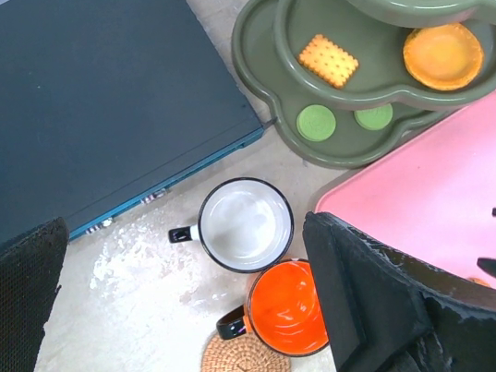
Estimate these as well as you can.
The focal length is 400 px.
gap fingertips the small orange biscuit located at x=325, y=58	25.1 cm
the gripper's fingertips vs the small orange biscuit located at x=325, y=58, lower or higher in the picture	lower
